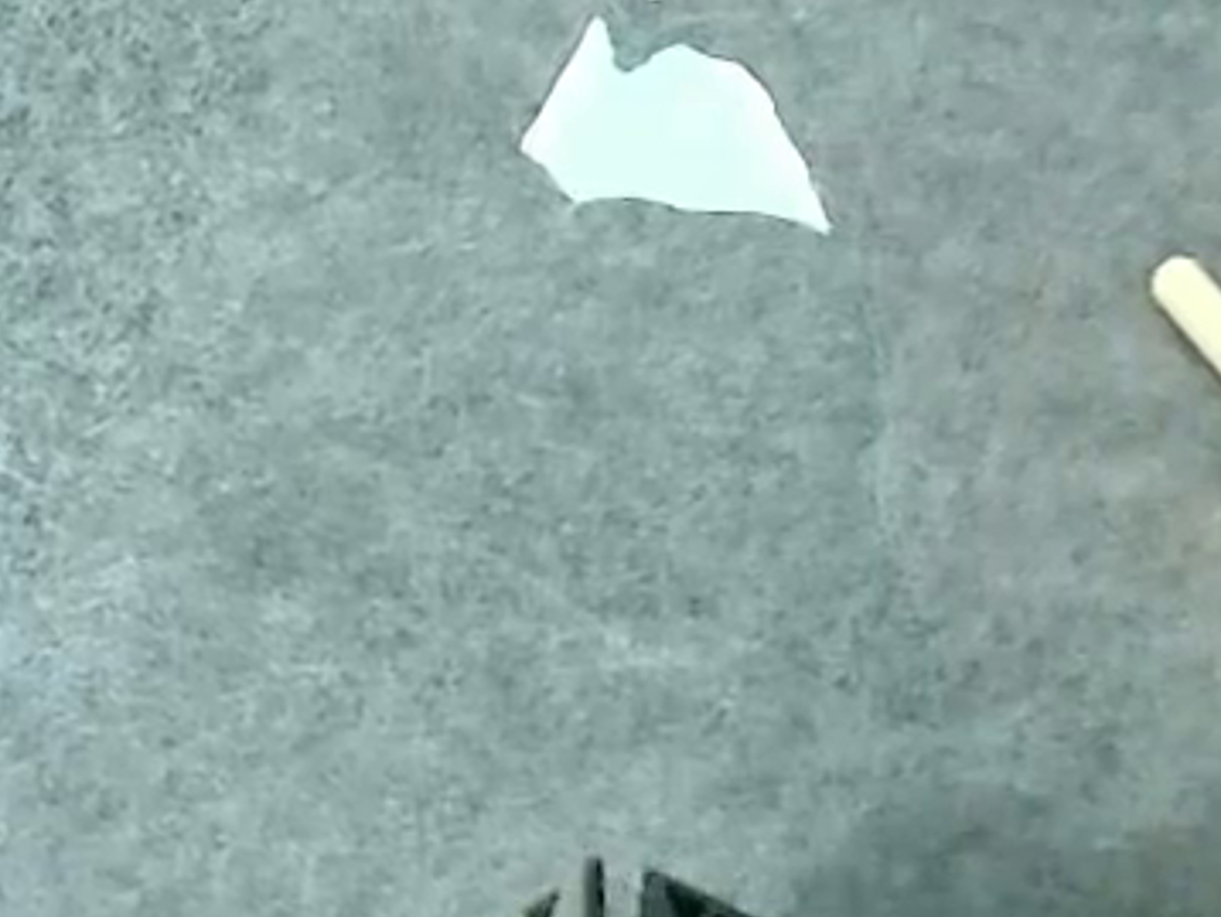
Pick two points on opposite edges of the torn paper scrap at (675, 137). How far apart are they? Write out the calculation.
Real span ≈ 3.0 cm
Edge pixels: (548, 98), (809, 178)
Span in pixels = √((809 − 548)² + (178 − 98)²) = 273 px
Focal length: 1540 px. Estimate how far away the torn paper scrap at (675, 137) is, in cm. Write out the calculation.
Distance from the camera = focal length × real span / span in pixels = 1540 × 3.0 / 273 = 16.9 cm
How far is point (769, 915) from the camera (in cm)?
14.4
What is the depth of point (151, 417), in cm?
16.7
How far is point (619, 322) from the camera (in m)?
0.16
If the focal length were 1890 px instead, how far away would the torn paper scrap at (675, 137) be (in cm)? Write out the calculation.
Distance from the camera = focal length × real span / span in pixels = 1890 × 3.0 / 273 = 20.8 cm
